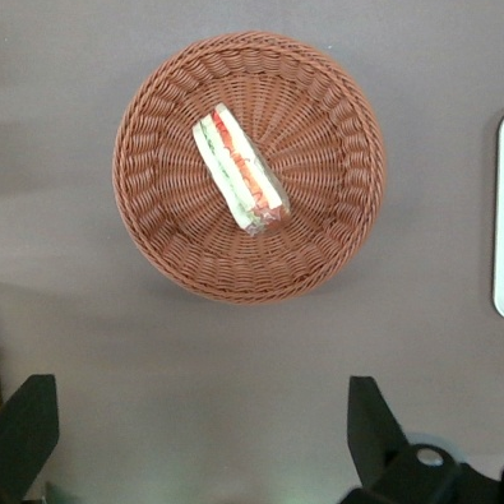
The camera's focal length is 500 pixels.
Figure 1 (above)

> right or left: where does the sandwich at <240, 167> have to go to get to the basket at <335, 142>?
right
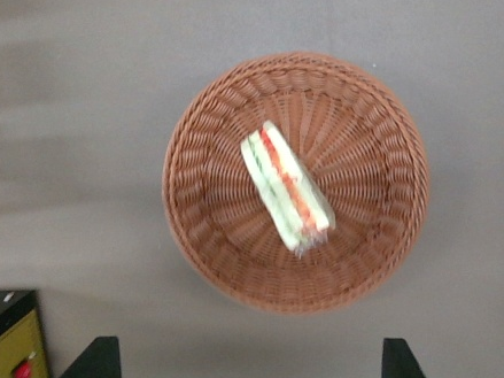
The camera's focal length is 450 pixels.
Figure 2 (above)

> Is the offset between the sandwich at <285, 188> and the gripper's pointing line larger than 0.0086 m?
Yep.
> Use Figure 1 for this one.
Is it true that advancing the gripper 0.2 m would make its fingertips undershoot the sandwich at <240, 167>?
Yep.
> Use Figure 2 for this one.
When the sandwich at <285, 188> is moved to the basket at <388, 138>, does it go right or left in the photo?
right
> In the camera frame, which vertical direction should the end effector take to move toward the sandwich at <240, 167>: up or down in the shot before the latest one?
up
